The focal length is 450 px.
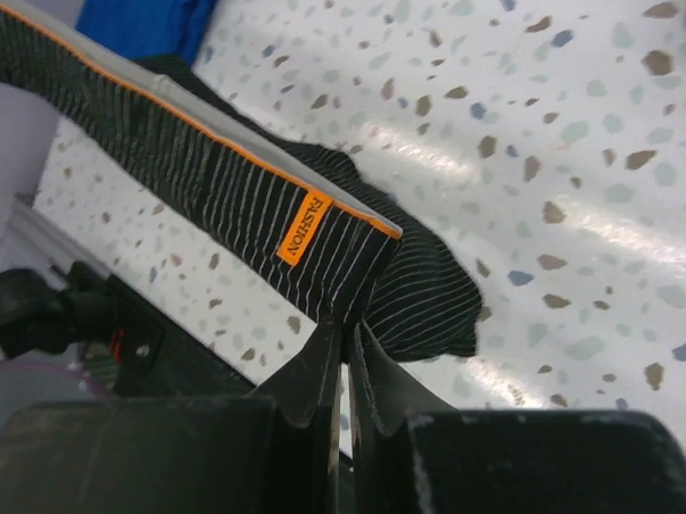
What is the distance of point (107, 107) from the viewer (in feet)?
0.725

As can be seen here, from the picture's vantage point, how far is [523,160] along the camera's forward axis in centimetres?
36.2

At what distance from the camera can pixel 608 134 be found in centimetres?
33.5

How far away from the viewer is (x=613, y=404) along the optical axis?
322 millimetres

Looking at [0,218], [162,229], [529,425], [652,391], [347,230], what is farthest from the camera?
[0,218]

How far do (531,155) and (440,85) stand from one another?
0.103m

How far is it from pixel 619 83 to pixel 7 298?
1.942 feet

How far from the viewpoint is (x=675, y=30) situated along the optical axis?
319 millimetres

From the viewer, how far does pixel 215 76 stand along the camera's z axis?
52.7cm

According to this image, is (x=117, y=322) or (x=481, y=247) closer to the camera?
(x=481, y=247)

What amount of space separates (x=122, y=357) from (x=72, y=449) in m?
0.602

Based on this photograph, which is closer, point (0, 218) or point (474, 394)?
point (474, 394)

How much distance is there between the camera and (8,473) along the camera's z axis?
0.031m

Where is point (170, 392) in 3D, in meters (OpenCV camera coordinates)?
(-0.205, 0.161, 0.527)

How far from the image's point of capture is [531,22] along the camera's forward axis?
365 mm

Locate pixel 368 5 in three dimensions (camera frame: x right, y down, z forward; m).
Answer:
(0.024, -0.245, 0.437)

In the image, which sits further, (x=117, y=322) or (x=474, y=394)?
(x=117, y=322)

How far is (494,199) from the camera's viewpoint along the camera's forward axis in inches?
14.63

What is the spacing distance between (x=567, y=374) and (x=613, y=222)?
0.396 ft

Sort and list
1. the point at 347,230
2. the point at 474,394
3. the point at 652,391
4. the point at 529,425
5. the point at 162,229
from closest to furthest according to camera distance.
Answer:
the point at 529,425, the point at 347,230, the point at 652,391, the point at 474,394, the point at 162,229

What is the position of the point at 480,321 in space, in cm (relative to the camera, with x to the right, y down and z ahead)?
(11.5, 5.4, 37.1)

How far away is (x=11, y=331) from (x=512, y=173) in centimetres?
50.1

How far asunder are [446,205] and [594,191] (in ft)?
0.376
